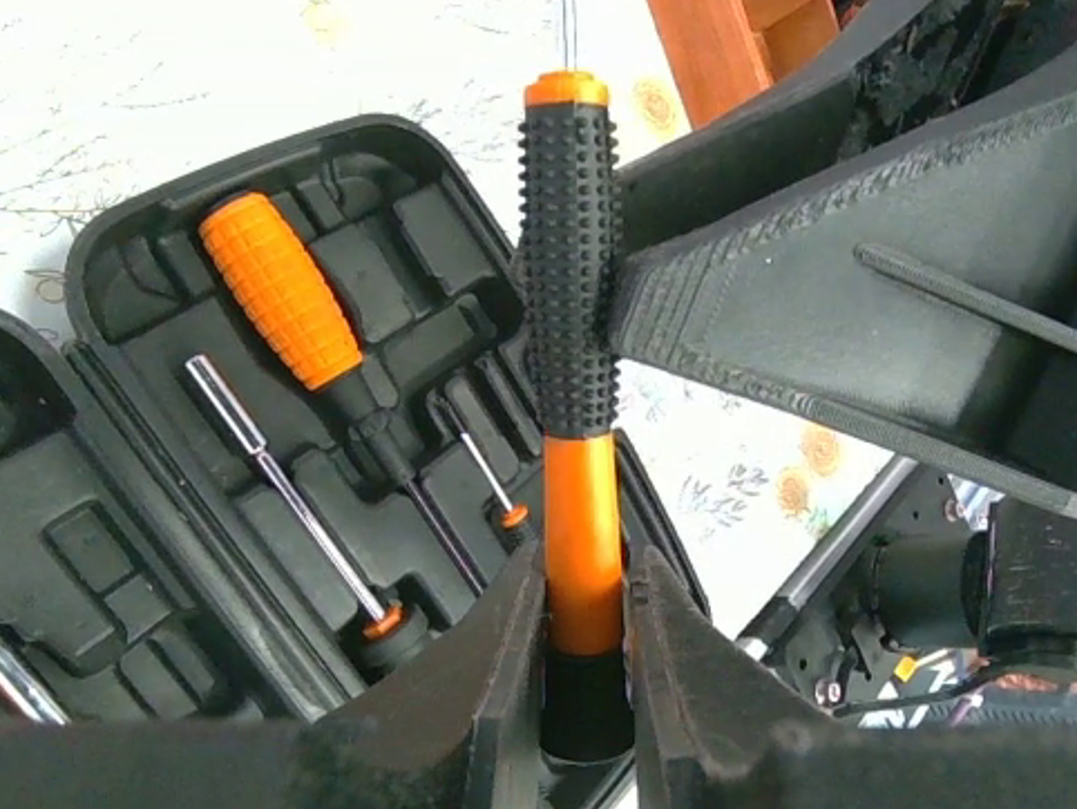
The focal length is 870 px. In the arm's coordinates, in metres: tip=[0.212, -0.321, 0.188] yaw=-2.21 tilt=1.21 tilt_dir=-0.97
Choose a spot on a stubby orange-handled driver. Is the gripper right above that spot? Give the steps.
Stubby orange-handled driver: pixel (570, 213)
Where the gripper would land: (276, 594)
Gap right in the picture ≈ -0.034 m, ignoring height (the point only appears right of the landing spot because of the viewpoint)
Gap up in the picture ≈ 0.038 m
Picture right, in the arm's axes = (cos(yaw), sin(yaw)) = (cos(-2.21), sin(-2.21)) = (-0.597, -0.803)
Picture up, in the arm's axes = (-sin(yaw), cos(yaw)) = (0.803, -0.597)
Move = gap right × picture right + gap up × picture up = -0.034 × (-0.597, -0.803) + 0.038 × (0.803, -0.597) = (0.051, 0.005) m
Target = tip + move = (0.212, -0.321) + (0.051, 0.005) = (0.263, -0.316) m
Length of the move = √(0.051² + 0.005²) = 0.051 m
Lined up (within 0.02 m)? 0.051 ≥ 0.02, so no
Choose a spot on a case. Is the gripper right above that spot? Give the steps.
Case: pixel (94, 515)
Where the gripper would land: (276, 594)
Gap right in the picture ≈ -0.049 m
Gap up in the picture ≈ 0.019 m
Picture right, in the arm's axes = (cos(yaw), sin(yaw)) = (cos(-2.21), sin(-2.21)) = (-0.597, -0.803)
Picture up, in the arm's axes = (-sin(yaw), cos(yaw)) = (0.803, -0.597)
Move = gap right × picture right + gap up × picture up = -0.049 × (-0.597, -0.803) + 0.019 × (0.803, -0.597) = (0.045, 0.028) m
Target = tip + move = (0.212, -0.321) + (0.045, 0.028) = (0.257, -0.293) m
Length of the move = √(0.045² + 0.028²) = 0.053 m
Lined up (within 0.02 m)? 0.053 ≥ 0.02, so no
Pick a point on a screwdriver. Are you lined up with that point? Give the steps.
Screwdriver: pixel (273, 275)
Where the gripper would land: (276, 594)
Gap right in the picture ≈ -0.009 m
Gap up in the picture ≈ 0.097 m
Picture right, in the arm's axes = (cos(yaw), sin(yaw)) = (cos(-2.21), sin(-2.21)) = (-0.597, -0.803)
Picture up, in the arm's axes = (-sin(yaw), cos(yaw)) = (0.803, -0.597)
Move = gap right × picture right + gap up × picture up = -0.009 × (-0.597, -0.803) + 0.097 × (0.803, -0.597) = (0.083, -0.051) m
Target = tip + move = (0.212, -0.321) + (0.083, -0.051) = (0.295, -0.372) m
Length of the move = √(0.083² + (-0.051)²) = 0.097 m
Lined up (within 0.02 m)? 0.097 ≥ 0.02, so no
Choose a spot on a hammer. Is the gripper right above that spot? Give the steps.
Hammer: pixel (10, 676)
Where the gripper would land: (276, 594)
Gap right in the picture ≈ -0.063 m
Gap up in the picture ≈ -0.022 m
Picture right, in the arm's axes = (cos(yaw), sin(yaw)) = (cos(-2.21), sin(-2.21)) = (-0.597, -0.803)
Picture up, in the arm's axes = (-sin(yaw), cos(yaw)) = (0.803, -0.597)
Move = gap right × picture right + gap up × picture up = -0.063 × (-0.597, -0.803) + (-0.022) × (0.803, -0.597) = (0.020, 0.064) m
Target = tip + move = (0.212, -0.321) + (0.020, 0.064) = (0.232, -0.257) m
Length of the move = √(0.020² + 0.064²) = 0.067 m
Lined up (within 0.02 m)? 0.067 ≥ 0.02, so no
